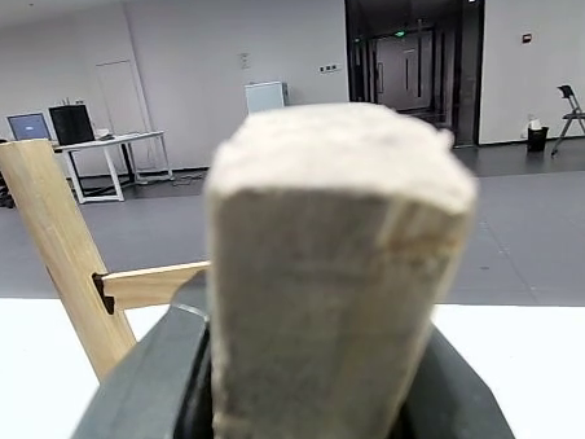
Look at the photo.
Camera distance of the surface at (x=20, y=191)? Estimated at 9.0 inches.
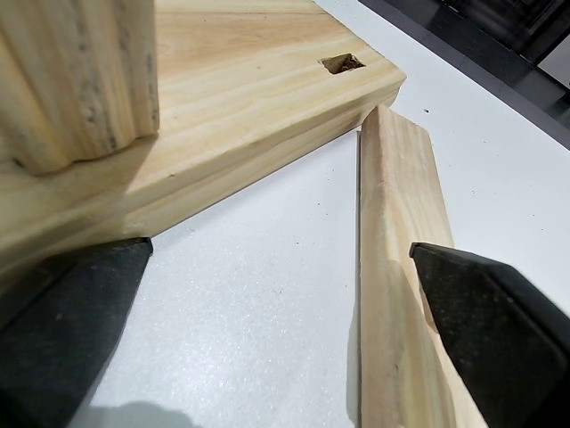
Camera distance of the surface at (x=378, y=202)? Estimated at 4.4 inches.
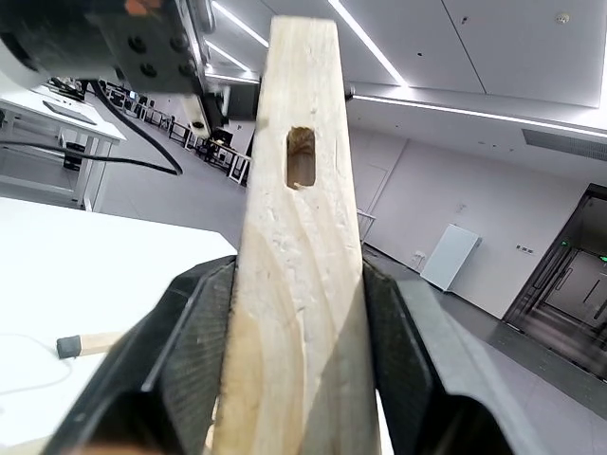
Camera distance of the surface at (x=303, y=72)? Estimated at 4.7 inches.
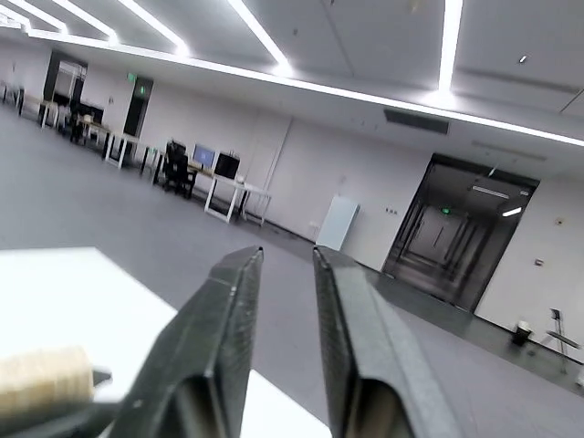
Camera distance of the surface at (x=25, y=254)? Estimated at 22.8 inches.
